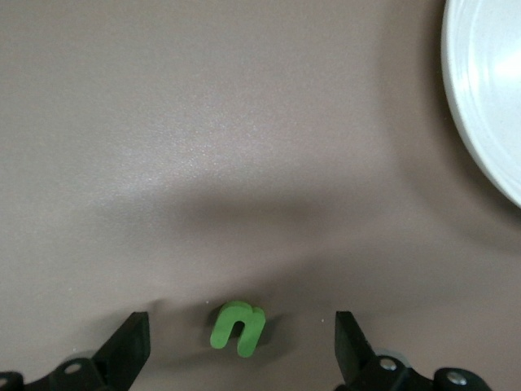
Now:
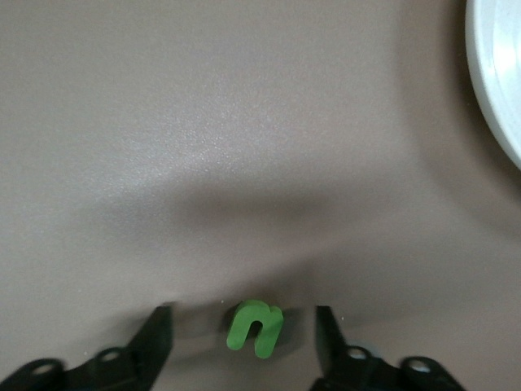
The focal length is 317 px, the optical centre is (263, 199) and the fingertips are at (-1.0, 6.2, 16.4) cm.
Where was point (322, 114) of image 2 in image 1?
[306, 125]
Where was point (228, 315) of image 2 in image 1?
[213, 315]
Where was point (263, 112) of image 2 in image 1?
[250, 122]
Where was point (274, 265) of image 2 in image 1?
[259, 267]
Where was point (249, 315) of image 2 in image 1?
[232, 316]
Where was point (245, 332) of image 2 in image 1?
[228, 332]
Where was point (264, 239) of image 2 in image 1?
[250, 243]
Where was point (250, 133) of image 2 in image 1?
[237, 142]
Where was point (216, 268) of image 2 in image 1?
[202, 270]
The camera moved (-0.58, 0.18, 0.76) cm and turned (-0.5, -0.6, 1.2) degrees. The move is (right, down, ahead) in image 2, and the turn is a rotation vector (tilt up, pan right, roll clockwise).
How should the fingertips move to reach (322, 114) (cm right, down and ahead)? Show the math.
Match in image 1: (306, 125)
Lens distortion: small
Without the rotation = (306, 125) rotated by (0.5, 0.6, -1.2) degrees = (308, 121)
Disparity in x = 308 - 322 = -14 px
Pixels from centre = 308 - 263 = 45 px
Depth = (focal length * move right - pixels from centre * move ahead) / disparity = (317 * (-0.58) - 45 * 0.76) / (-14) = (-183.86 - 34.2) / (-14) = -218.06 / (-14) = 15.6 cm
Right of the camera = (x - centre x) * depth / focal length = (322 - 263) * 15.6 / 317 = 2.9 cm
Down from the camera = (y - centre y) * depth / focal length = (114 - 199) * 15.6 / 317 = -4.2 cm
From the fingertips = (right, down, depth) - fingertips = (2.9, -4.2, 15.6) - (-1.0, 6.2, 16.4) = (3.9, -10.4, -0.8) cm
Is that point where the fingertips would close? no
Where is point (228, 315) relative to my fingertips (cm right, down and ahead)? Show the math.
Match in image 1: (213, 315)
Lens distortion: small
Without the rotation = (213, 315) rotated by (0.5, 0.6, -1.2) degrees = (219, 313)
Disparity in x = 219 - 228 = -9 px, too small to triangulate
Estimated depth: about 15.5 cm
Right of the camera = (x - centre x) * depth / focal length = (228 - 263) * 15.5 / 317 = -1.7 cm
Down from the camera = (y - centre y) * depth / focal length = (315 - 199) * 15.5 / 317 = 5.7 cm
From the fingertips = (right, down, depth) - fingertips = (-1.7, 5.7, 15.5) - (-1.0, 6.2, 16.4) = (-0.7, -0.5, -0.9) cm
Is that point where the fingertips would close? yes
